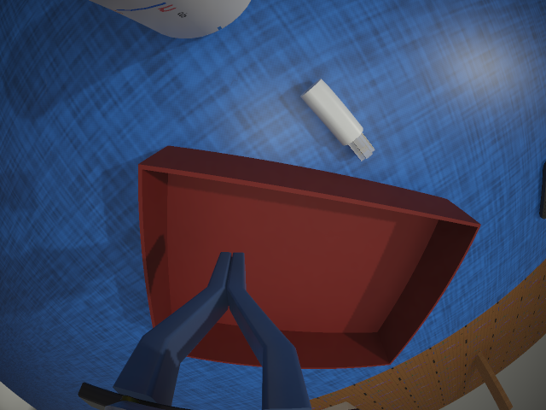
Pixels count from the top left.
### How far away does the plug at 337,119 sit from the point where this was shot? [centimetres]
13.9 centimetres

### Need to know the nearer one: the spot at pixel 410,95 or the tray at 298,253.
The spot at pixel 410,95

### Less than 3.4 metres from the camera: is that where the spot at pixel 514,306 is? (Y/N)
Y

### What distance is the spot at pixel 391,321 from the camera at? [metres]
0.217 metres

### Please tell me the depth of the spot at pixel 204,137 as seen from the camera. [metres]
0.154 metres

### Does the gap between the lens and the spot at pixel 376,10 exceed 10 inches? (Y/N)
N

